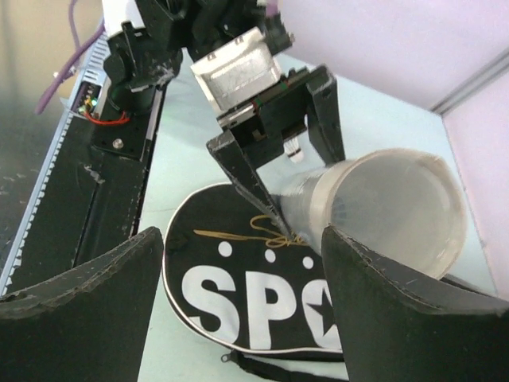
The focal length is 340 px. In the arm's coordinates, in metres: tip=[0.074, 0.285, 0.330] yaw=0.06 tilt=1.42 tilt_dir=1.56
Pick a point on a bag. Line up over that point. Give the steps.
Bag: at (246, 286)
Where the gripper would land: (140, 331)
Gap right in the image: about 0.130 m
Gap up in the image: about 0.062 m
Image right, in the arm's axes = (cos(yaw), sin(yaw)) = (cos(0.06), sin(0.06)) = (0.998, 0.060)
Image up, in the arm's axes = (-sin(yaw), cos(yaw)) = (-0.060, 0.998)
Move = gap right * image right + gap up * image up = 0.130 * (0.998, 0.060) + 0.062 * (-0.060, 0.998) = (0.126, 0.070) m
Target = tip + move = (0.074, 0.285) + (0.126, 0.070) = (0.200, 0.355) m
Distance to move = sqrt(0.126^2 + 0.070^2) = 0.144 m
Lined up before the move (within 0.02 m)? 0.144 >= 0.02, so no
